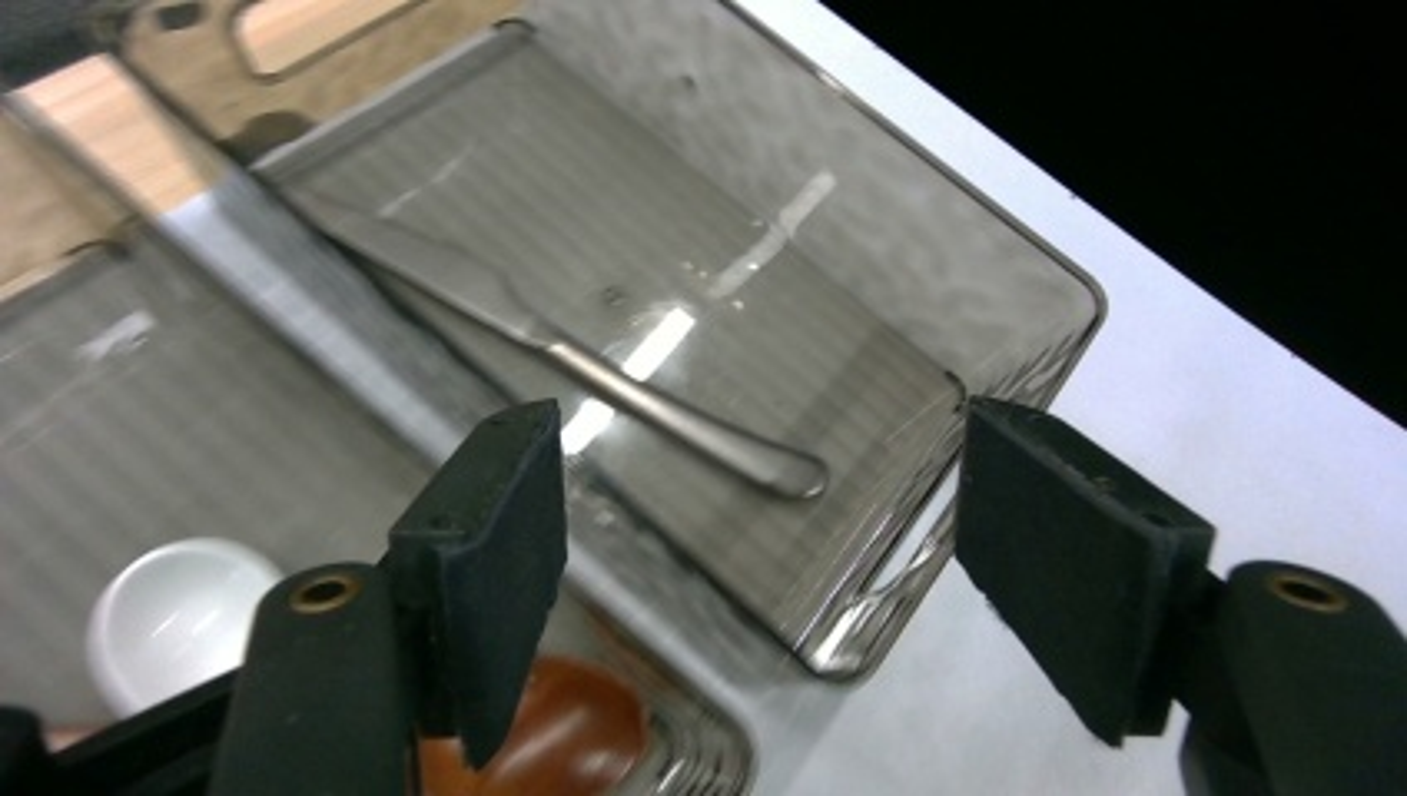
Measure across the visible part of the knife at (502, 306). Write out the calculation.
Actual size ≈ 21.7 cm
Edge pixels: (308, 192), (820, 493)
Size in the image = sqrt((820 - 308)^2 + (493 - 192)^2) = 594 px
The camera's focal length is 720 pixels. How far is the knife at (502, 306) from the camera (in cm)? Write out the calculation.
Distance = focal length * actual size / size in the image = 720 * 21.7 / 594 = 26.3 cm
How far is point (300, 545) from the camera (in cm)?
21.7
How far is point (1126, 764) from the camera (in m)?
0.24
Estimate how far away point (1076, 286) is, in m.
0.23
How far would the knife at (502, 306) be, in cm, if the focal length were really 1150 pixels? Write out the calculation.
Distance = focal length * actual size / size in the image = 1150 * 21.7 / 594 = 42.0 cm
